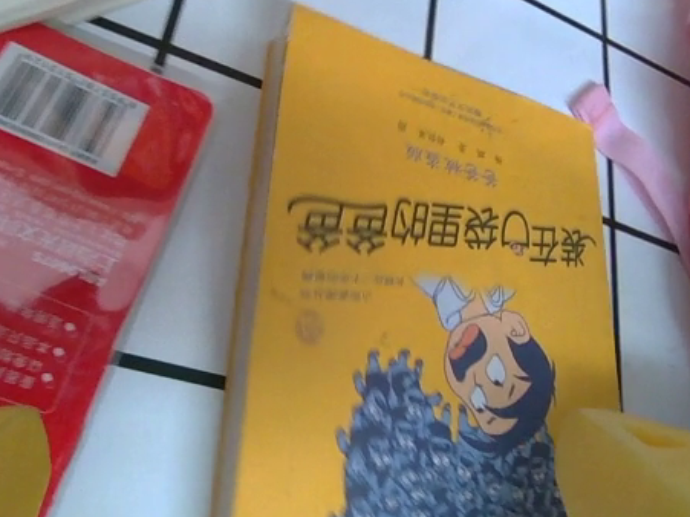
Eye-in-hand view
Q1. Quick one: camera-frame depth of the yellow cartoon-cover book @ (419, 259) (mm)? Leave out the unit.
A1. 193

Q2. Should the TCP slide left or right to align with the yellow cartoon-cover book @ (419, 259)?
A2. right

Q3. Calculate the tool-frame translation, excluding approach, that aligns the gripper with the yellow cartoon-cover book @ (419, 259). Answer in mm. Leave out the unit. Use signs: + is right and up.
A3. 38, -26

